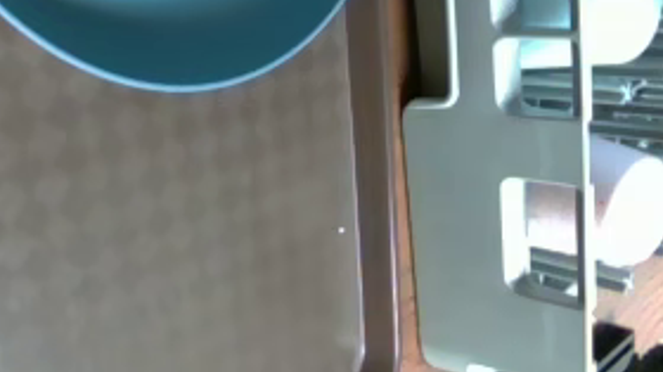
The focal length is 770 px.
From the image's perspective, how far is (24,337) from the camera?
27.7 cm

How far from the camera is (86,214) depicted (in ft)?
0.941

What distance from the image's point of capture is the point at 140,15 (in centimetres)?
28.0

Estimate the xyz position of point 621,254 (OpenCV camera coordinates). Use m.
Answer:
(0.148, 0.034, 0.415)

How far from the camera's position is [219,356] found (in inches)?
13.74

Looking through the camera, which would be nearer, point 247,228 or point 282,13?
point 282,13

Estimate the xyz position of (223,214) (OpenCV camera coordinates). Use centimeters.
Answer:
(-4.8, 1.2, 33.7)

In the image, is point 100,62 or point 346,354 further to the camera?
point 346,354

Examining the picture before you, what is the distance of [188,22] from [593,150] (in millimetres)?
226

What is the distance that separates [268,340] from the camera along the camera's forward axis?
14.58 inches

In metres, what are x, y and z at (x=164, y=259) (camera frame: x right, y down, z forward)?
(-0.070, 0.030, 0.317)

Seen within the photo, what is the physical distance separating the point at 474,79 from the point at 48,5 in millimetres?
216

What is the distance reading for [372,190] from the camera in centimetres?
40.4

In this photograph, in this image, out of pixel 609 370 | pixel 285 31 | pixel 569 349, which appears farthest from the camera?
pixel 609 370

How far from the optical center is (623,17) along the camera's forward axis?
0.364 meters

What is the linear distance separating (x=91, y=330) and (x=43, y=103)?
0.092 m

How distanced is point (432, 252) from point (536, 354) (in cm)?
7.4

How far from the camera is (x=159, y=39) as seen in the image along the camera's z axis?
0.892ft

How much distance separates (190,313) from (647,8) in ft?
0.838

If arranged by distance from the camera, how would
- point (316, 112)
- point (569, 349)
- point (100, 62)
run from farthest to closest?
point (569, 349)
point (316, 112)
point (100, 62)

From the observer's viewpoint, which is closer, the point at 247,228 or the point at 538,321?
the point at 247,228

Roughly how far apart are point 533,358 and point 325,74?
0.186 meters

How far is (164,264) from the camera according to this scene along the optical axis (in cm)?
31.8
